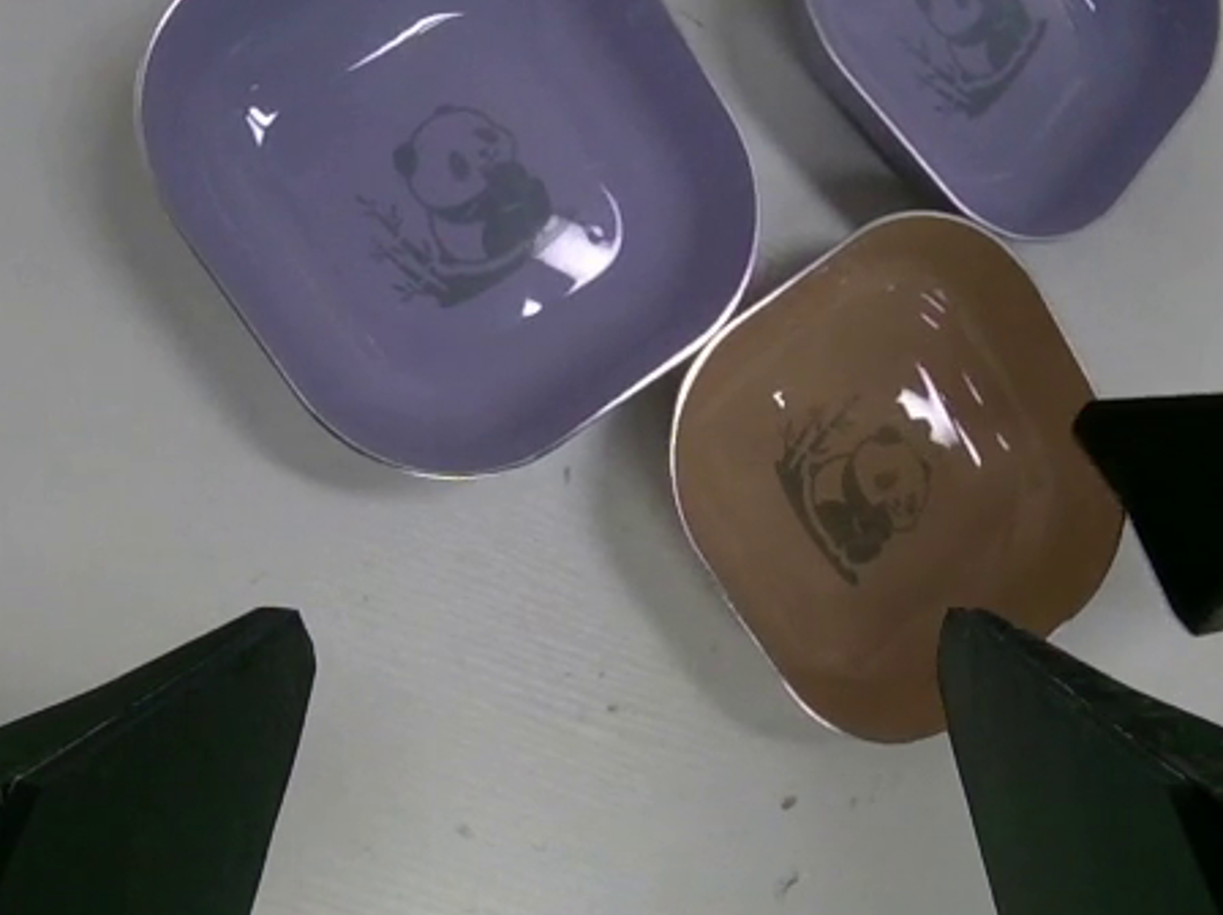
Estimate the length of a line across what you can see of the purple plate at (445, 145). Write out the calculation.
Actual span: about 14.2 cm
Opposite edges: (235, 306), (670, 16)
Span in the image = sqrt((670 - 235)^2 + (306 - 16)^2) = 523 px
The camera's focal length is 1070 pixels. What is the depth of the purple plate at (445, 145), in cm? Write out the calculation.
Depth = focal length * actual span / span in the image = 1070 * 14.2 / 523 = 29.1 cm
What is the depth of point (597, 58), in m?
0.31
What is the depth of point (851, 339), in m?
0.35
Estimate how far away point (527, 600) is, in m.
0.32
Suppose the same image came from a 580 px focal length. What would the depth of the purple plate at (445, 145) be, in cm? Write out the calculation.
Depth = focal length * actual span / span in the image = 580 * 14.2 / 523 = 15.7 cm
